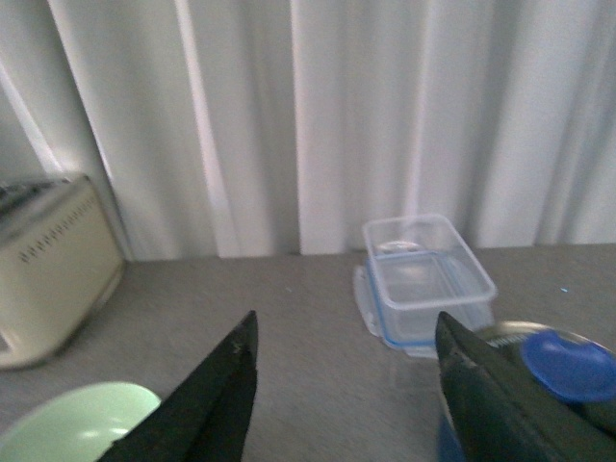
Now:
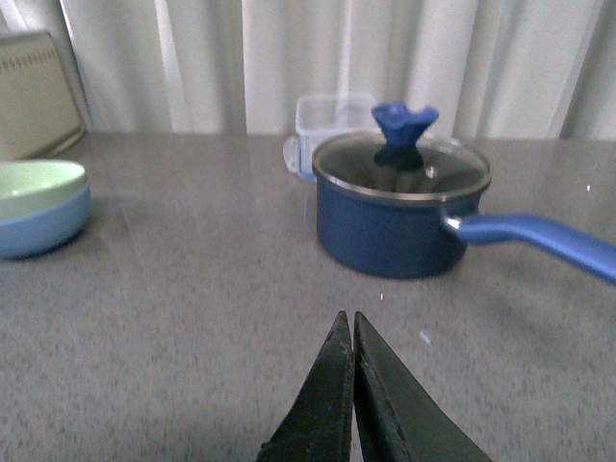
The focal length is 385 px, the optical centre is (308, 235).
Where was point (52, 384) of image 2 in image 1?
out of view
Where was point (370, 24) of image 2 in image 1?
[441, 141]
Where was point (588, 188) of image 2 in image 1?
out of view
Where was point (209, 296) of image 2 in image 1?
out of view
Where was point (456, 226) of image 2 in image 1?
out of view
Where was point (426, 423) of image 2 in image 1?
on the gripper
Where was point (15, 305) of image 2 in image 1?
out of view
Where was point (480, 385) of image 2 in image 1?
out of view
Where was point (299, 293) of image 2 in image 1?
out of view
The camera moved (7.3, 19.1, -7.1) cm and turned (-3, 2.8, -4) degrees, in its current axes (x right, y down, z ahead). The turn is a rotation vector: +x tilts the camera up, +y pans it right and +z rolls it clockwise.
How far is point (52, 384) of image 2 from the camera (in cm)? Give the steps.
In image 1: out of view, so can't triangulate
Depth by eye ≈ 25.8 cm
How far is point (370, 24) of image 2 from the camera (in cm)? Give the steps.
In image 1: (441, 141)
Lens distortion: small
Corrected for the turn = (441, 141) rotated by (3, -2.8, 4) degrees = (429, 130)
Shift in y = 130 - 24 = 106 px
Pixels from centre = 130 - 235 = -105 px
Depth = (focal length × move down - pixels from centre × move ahead) / shift = (385 × 19.1 - (-105) × (-7.1)) / 106 = (7353.5 - 745.5) / 106 = 6608 / 106 = 62.3 cm
